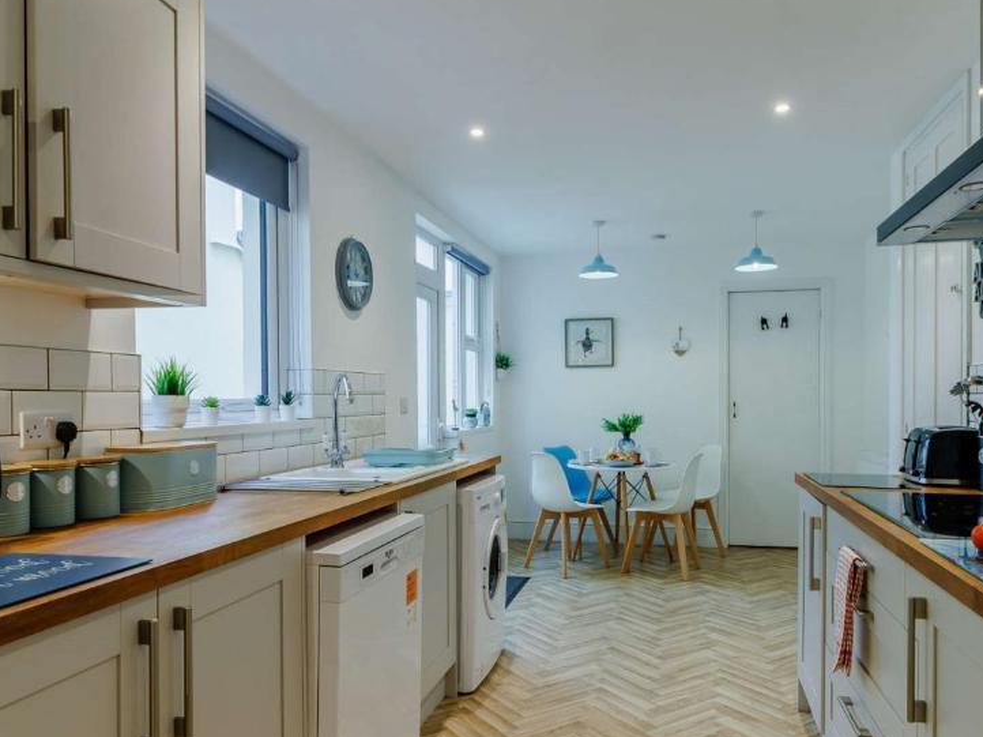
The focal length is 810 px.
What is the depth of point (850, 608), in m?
2.023
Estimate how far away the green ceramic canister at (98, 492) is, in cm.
183.3
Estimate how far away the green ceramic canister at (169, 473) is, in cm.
202.9
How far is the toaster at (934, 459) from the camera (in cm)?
257.2
